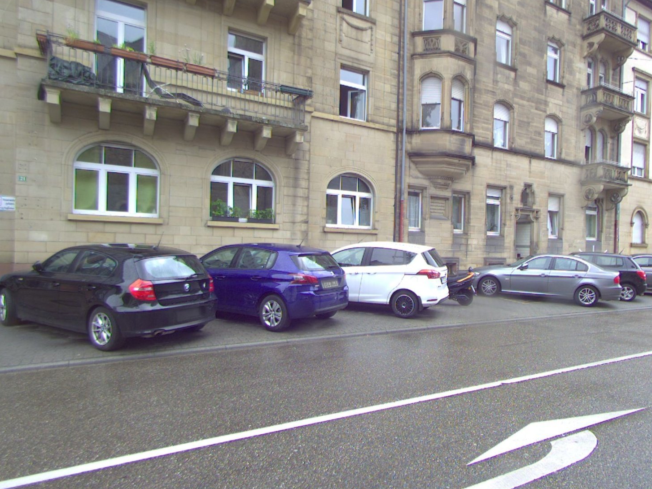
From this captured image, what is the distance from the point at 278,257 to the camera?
8079mm

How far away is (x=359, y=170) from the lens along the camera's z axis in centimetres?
1588

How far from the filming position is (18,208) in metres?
11.2

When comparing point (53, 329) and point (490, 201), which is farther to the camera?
point (490, 201)

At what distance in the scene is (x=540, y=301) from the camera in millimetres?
12241

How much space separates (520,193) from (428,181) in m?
6.64

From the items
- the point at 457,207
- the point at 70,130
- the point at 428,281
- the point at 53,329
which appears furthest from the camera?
the point at 457,207

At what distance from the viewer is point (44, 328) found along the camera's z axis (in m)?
7.61

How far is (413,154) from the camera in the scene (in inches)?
654

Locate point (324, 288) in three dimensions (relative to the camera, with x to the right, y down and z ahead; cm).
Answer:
(-2, 77, 812)

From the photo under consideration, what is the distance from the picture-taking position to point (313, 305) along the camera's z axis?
7772 mm

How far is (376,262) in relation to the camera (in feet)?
31.9

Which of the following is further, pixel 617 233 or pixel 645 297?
pixel 617 233

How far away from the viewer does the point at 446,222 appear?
17667mm

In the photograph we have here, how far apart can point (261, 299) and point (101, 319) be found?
8.40 feet

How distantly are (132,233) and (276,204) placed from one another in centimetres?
409

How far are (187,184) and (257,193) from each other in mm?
4612

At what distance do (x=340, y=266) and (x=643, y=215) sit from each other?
81.3ft

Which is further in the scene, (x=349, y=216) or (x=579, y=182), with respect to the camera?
(x=579, y=182)

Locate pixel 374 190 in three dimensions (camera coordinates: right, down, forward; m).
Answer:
(1.79, -1.91, 16.13)

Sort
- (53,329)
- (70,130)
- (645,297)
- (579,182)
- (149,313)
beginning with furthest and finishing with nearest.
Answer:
(579,182)
(645,297)
(70,130)
(53,329)
(149,313)

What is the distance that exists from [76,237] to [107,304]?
630 centimetres

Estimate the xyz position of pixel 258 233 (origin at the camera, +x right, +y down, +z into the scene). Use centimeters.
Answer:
(-203, -31, 1379)
